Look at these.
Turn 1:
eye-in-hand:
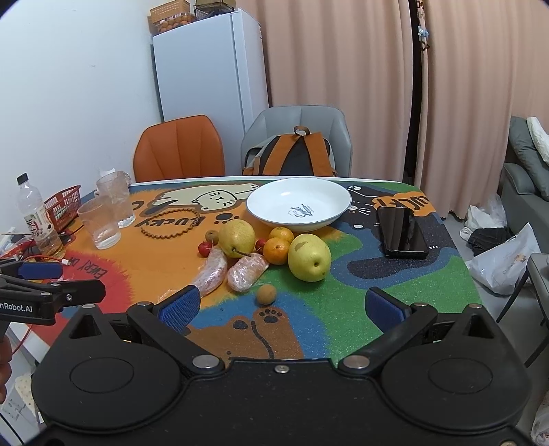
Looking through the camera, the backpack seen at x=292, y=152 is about 946 mm away.
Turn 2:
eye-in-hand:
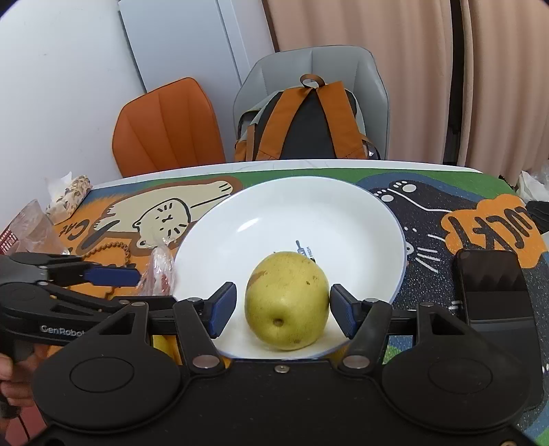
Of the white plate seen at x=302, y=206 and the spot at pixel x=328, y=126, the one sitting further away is the spot at pixel x=328, y=126.
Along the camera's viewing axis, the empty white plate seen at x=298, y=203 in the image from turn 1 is 551 mm out.
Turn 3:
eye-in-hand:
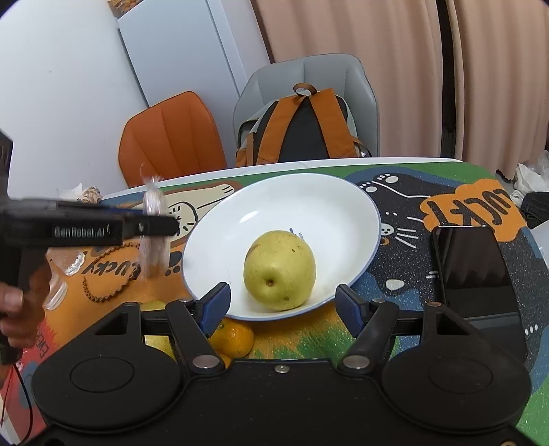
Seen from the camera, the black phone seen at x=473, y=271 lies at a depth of 184 mm.
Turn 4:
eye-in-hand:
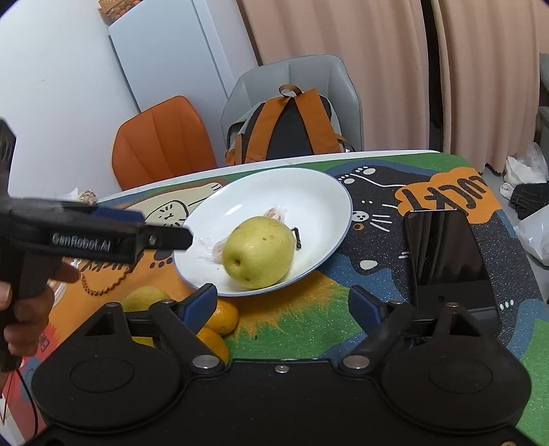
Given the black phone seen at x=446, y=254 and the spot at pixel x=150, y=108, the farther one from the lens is the spot at pixel x=150, y=108.
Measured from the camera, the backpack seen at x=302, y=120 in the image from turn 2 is 600 mm away.
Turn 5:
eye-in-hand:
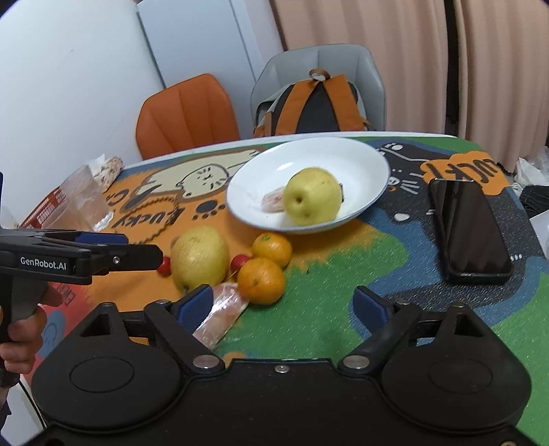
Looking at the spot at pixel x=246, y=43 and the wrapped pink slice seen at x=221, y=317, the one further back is the spot at pixel x=246, y=43.
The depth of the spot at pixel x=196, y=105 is 1020 mm.
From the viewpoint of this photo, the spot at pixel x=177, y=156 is 615 mm away.
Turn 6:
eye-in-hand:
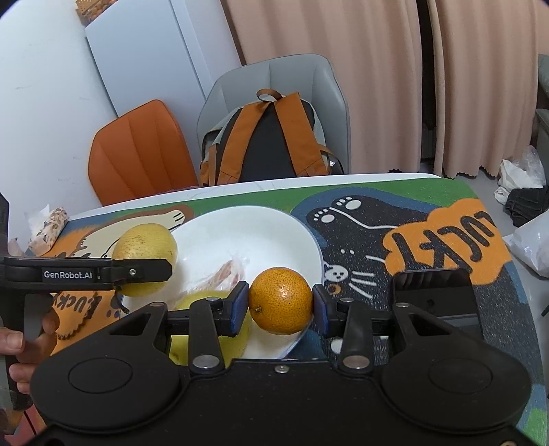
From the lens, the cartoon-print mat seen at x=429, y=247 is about 232 mm away.
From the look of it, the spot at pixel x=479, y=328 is 145 mm from the camera.
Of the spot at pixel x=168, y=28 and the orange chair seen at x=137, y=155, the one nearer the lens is the spot at pixel x=168, y=28.
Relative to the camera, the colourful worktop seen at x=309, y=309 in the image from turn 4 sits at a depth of 224 mm.
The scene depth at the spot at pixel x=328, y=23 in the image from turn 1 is 1235 mm.
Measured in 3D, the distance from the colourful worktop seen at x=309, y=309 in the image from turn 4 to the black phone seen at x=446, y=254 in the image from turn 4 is 142 mm.
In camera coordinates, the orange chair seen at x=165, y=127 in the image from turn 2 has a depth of 951 mm.
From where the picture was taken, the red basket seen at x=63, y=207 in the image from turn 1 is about 589 mm away.
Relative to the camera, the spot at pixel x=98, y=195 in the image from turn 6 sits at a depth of 918 mm.
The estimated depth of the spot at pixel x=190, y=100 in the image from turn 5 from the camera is 1015 mm.
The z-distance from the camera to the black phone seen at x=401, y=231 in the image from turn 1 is 423 mm.
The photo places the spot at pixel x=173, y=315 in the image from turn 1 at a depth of 97 mm.
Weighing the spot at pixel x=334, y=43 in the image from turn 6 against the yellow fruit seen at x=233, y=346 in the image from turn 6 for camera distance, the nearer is the yellow fruit seen at x=233, y=346 in the image from turn 6.
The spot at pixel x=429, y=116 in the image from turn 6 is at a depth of 1226 mm.
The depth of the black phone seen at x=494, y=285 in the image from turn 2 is 163 mm.
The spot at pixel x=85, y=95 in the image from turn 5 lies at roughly 706 mm from the camera.
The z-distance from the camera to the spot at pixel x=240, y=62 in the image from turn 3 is 865 mm.
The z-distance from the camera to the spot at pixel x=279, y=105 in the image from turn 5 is 752 mm.
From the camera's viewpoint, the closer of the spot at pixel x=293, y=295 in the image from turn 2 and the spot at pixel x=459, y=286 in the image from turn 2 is the spot at pixel x=293, y=295 in the image from turn 2.
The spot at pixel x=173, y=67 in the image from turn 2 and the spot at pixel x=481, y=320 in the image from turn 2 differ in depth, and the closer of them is the spot at pixel x=481, y=320 in the image from turn 2.
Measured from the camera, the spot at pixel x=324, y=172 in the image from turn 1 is 891 mm away.
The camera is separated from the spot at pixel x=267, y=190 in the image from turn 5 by 358 mm.
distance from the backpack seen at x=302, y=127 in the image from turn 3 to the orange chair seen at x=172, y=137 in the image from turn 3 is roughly 664 mm
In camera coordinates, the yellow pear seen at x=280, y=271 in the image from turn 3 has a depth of 183 mm.
